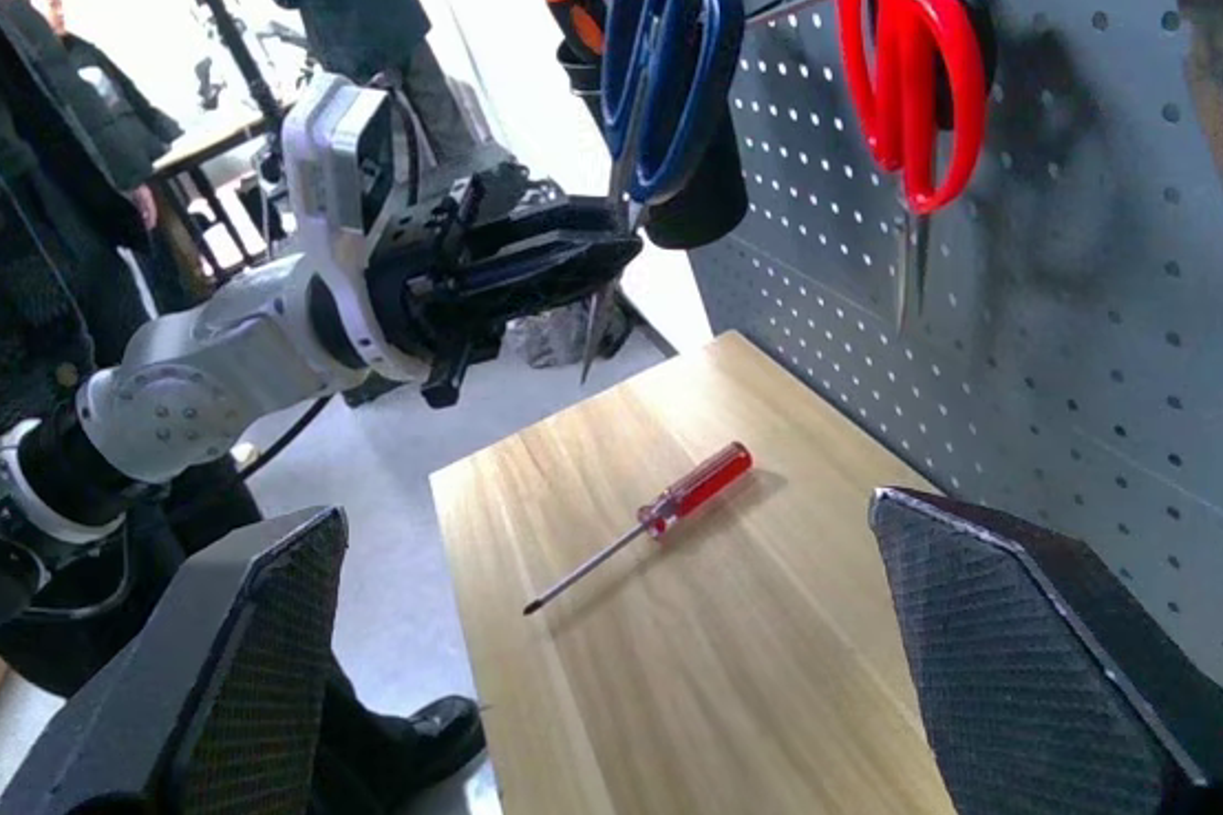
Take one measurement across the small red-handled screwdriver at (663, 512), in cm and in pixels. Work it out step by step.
Real size ≈ 17.5 cm
Edges: (530, 613), (747, 450)
Apparent size = √((747 - 530)² + (613 - 450)²) = 271 px
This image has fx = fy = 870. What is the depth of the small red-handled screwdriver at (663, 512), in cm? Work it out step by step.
Depth = focal length · real size / apparent size = 870 · 17.5 / 271 = 56.2 cm
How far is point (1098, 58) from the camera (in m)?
0.248
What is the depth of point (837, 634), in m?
0.439
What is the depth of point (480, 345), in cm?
36.5
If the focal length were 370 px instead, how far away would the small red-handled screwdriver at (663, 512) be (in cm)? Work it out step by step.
Depth = focal length · real size / apparent size = 370 · 17.5 / 271 = 23.9 cm
